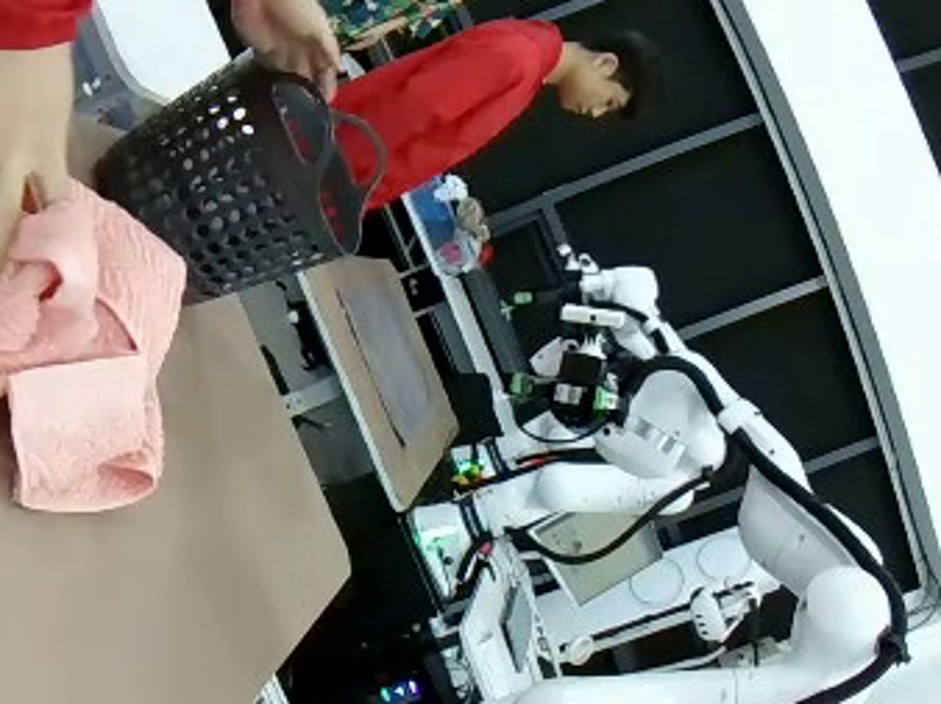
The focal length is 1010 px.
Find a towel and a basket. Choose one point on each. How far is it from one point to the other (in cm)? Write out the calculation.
Towel: pixel (68, 340), depth ≈ 64.1 cm
Basket: pixel (235, 173), depth ≈ 89.9 cm
Gap in the image plane ≈ 21.1 cm
Depth gap = 89.9 - 64.1 = 25.8 cm
Straight-line distance = √(gap in the image plane² + depth gap²) = √(21.1² + 25.8²) = 33.3 cm
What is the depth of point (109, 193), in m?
0.941
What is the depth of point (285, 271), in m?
1.008
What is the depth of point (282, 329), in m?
2.768
